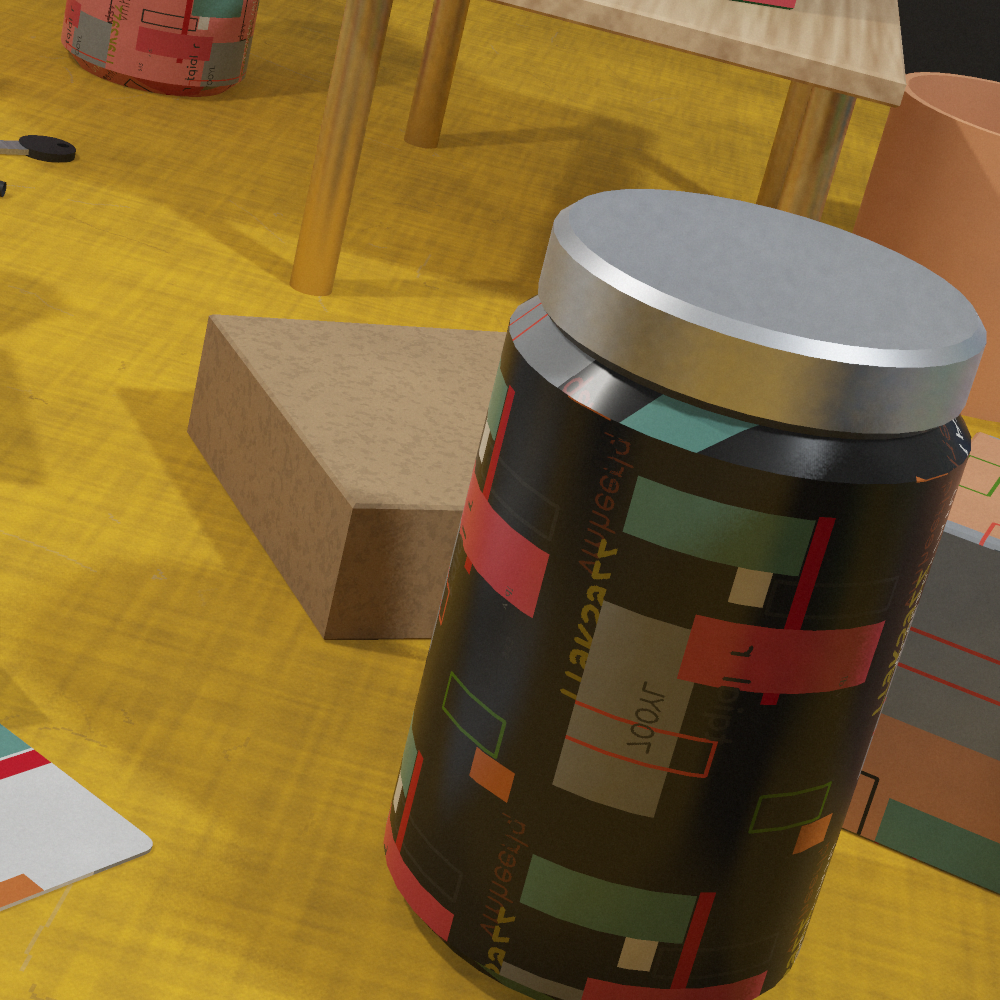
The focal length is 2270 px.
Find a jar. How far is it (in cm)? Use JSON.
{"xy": [678, 596], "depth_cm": 34.8}
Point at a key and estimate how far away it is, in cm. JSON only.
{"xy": [40, 148], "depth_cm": 73.7}
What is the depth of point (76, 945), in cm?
37.1
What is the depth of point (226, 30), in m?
0.833
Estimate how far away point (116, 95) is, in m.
0.823
